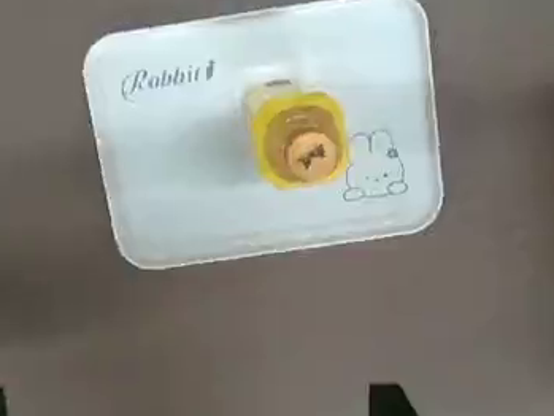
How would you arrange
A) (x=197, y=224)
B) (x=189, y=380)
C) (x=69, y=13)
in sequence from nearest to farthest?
(x=69, y=13) < (x=197, y=224) < (x=189, y=380)

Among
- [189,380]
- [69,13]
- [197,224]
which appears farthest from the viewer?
[189,380]

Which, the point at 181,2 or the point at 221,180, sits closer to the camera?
the point at 181,2

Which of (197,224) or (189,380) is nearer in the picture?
(197,224)

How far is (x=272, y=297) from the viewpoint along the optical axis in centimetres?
60.0

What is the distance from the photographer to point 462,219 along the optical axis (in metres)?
0.591

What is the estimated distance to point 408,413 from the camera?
12.3cm

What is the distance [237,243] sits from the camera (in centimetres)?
58.3

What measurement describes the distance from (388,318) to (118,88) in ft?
1.105

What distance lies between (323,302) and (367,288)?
1.76 inches

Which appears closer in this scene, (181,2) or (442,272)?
(181,2)

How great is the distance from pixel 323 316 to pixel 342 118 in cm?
26.6

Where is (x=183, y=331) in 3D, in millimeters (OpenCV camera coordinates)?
(-93, 120, 604)

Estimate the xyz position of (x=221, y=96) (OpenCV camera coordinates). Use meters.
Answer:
(-0.051, -0.101, 0.548)

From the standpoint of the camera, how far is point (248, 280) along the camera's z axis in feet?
1.949

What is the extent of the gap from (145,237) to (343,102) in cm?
22.3

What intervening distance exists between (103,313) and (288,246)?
19.1 centimetres

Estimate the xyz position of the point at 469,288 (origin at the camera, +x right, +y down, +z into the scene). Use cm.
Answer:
(18.2, 7.6, 60.9)

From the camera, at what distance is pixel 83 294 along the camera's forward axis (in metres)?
0.589

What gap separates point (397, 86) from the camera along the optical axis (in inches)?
21.85

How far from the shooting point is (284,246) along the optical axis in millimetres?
587

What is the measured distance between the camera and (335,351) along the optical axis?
618 mm

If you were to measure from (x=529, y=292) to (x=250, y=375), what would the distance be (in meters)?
0.282
